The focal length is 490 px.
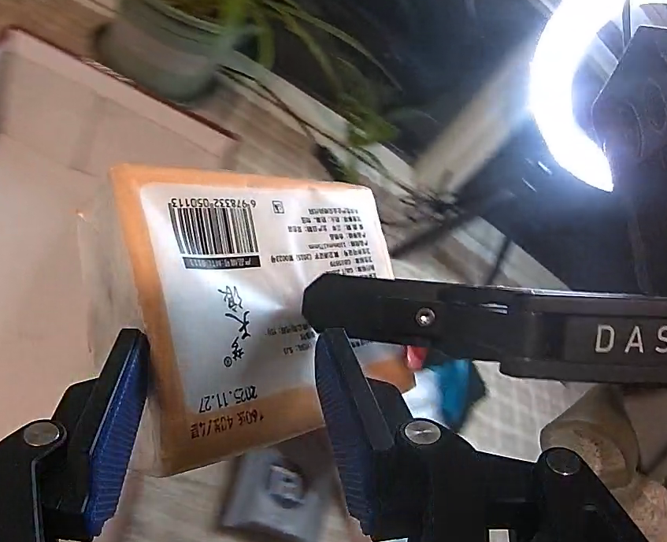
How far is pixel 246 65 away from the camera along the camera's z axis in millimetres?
568

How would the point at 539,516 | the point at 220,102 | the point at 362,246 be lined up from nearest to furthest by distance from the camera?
1. the point at 539,516
2. the point at 362,246
3. the point at 220,102

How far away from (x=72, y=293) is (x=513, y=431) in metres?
0.484

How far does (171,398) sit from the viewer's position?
111 mm

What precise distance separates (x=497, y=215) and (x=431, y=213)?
13.3cm

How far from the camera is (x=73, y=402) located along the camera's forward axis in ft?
0.275

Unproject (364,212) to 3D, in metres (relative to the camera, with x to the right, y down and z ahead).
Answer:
(0.012, -0.022, 0.184)

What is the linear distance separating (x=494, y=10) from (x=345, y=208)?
18.98 inches

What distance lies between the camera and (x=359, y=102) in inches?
20.14

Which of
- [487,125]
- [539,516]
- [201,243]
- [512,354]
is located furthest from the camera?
[487,125]

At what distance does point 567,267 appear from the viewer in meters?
0.811

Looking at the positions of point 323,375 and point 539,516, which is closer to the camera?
point 539,516

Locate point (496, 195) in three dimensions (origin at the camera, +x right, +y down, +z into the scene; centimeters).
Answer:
(18.9, -8.0, 53.0)

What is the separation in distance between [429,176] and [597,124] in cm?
47.6

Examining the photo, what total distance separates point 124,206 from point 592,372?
12.0 cm

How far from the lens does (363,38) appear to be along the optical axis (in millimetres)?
549

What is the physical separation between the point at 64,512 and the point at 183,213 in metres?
0.086

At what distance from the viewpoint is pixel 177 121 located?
31.3cm

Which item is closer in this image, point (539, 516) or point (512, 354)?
point (539, 516)

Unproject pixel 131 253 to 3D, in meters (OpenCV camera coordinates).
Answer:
(-0.050, -0.004, 0.113)

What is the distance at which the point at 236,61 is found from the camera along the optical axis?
22.11 inches

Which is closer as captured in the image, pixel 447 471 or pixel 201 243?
pixel 447 471

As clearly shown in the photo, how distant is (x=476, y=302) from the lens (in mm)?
119
